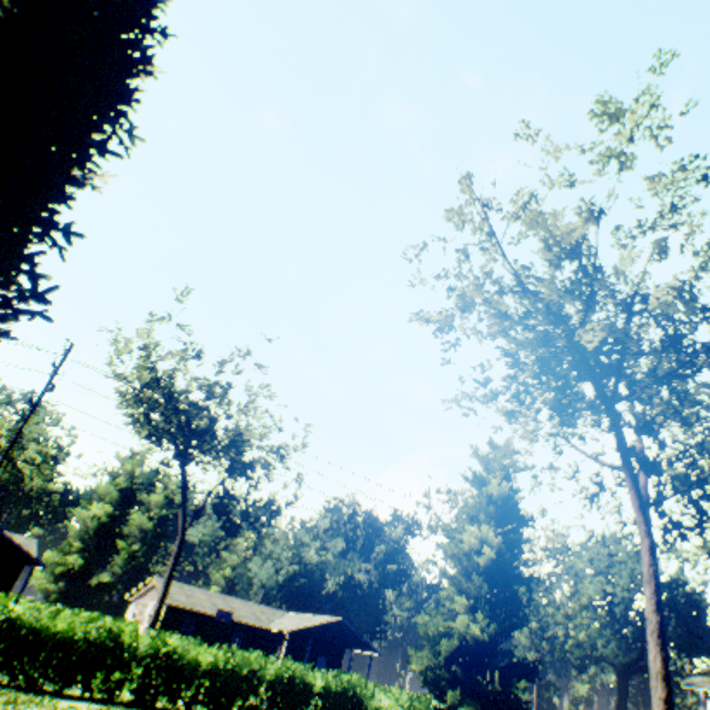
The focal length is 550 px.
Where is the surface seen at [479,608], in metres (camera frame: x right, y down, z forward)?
(6.67, 13.30, 28.36)

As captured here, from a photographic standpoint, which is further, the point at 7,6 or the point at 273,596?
the point at 273,596

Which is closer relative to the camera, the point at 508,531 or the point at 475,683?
the point at 475,683

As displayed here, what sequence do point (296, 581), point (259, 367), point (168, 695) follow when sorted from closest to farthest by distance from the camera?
point (168, 695) < point (259, 367) < point (296, 581)

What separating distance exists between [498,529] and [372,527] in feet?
170

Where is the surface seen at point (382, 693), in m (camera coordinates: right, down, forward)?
(1.34, 14.34, 23.49)

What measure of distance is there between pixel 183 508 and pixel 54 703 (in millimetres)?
26158

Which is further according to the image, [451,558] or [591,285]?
[451,558]

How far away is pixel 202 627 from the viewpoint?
53.3 m

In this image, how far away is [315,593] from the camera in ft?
239

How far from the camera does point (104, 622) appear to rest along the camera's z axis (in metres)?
20.5

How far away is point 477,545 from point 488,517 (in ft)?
5.39

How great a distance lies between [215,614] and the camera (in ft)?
174

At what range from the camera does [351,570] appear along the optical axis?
71.1 metres

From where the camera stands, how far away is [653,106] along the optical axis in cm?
1607

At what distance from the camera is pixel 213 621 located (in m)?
53.9

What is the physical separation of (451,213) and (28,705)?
22.0 meters

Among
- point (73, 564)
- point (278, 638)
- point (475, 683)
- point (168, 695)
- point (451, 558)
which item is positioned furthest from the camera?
point (73, 564)

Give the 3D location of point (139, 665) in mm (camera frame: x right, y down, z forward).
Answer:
(-7165, 10625, 19971)

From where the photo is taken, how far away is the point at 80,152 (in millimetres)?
15189

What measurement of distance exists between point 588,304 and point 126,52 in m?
17.1

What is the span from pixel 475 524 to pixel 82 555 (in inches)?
2706

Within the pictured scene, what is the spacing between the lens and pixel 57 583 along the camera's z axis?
77.7 m
